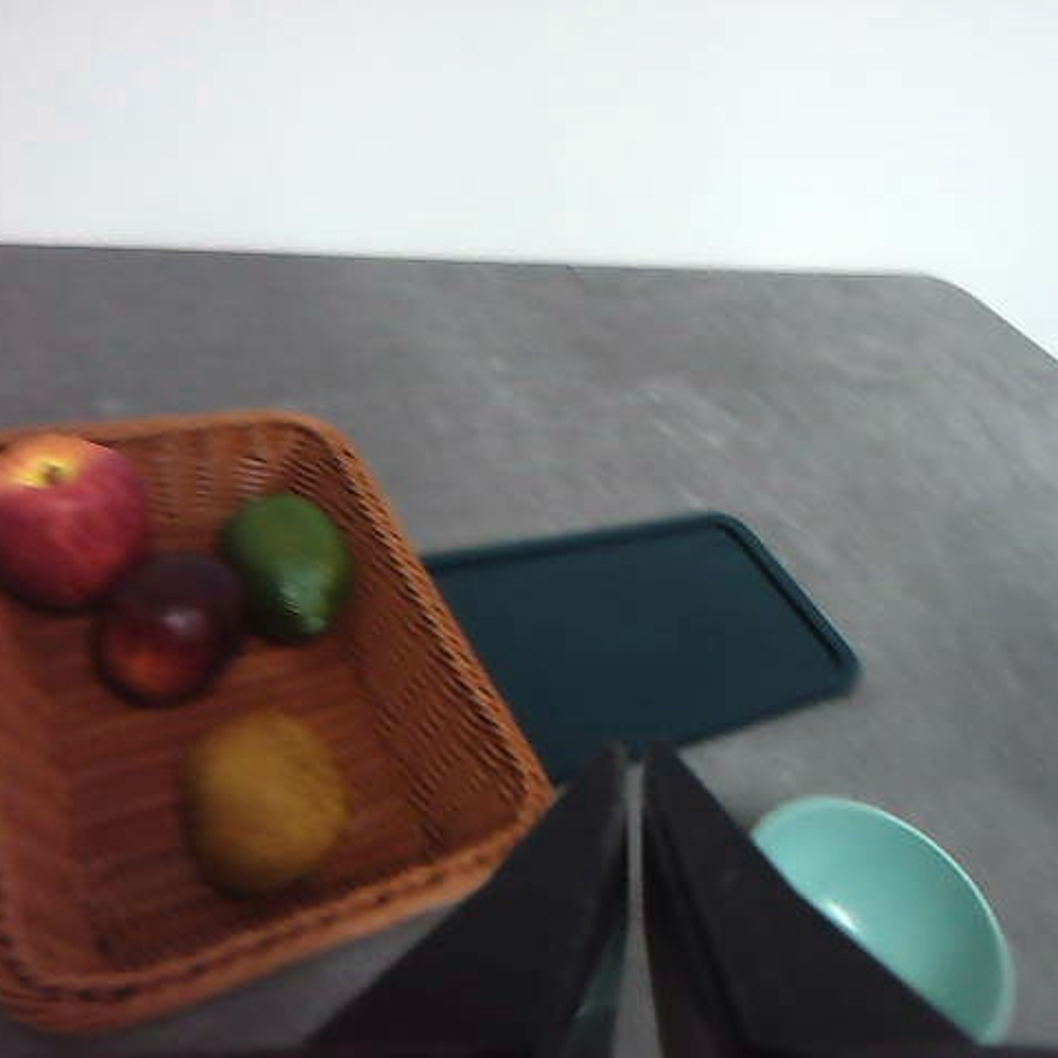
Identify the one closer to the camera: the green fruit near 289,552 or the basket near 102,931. the basket
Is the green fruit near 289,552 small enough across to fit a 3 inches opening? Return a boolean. true
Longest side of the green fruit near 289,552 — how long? 3 inches
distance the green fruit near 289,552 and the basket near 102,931 7 inches
